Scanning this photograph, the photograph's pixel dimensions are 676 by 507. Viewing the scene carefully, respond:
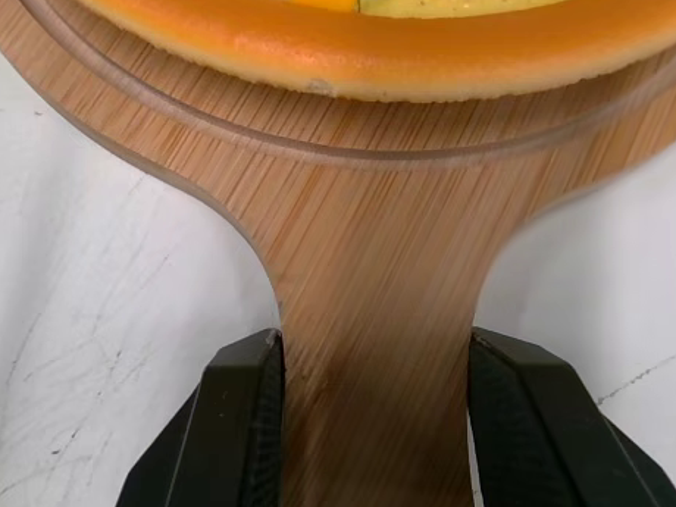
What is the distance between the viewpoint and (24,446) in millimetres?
97

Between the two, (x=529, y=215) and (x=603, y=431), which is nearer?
(x=603, y=431)

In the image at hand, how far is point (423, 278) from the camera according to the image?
0.316 feet

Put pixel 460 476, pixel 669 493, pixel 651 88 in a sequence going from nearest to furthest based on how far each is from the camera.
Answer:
pixel 669 493 → pixel 460 476 → pixel 651 88

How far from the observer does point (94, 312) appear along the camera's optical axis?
4.14 inches

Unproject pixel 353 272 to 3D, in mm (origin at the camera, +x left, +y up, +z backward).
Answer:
(-2, -3, -96)

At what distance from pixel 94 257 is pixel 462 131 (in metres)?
0.072

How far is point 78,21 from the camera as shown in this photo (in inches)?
4.22

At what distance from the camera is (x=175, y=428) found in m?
0.068

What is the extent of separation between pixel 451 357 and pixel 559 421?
0.027 m

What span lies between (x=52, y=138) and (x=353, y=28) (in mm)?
66

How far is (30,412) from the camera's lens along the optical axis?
0.098 m

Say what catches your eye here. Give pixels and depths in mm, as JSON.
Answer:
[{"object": "handle", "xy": [372, 277], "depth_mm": 96}]

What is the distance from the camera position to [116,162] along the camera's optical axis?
115mm

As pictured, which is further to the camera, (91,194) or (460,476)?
(91,194)

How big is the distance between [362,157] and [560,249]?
4.4 centimetres

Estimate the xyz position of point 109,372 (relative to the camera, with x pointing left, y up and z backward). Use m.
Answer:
(0.041, -0.022, -0.102)

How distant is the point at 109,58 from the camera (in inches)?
4.17
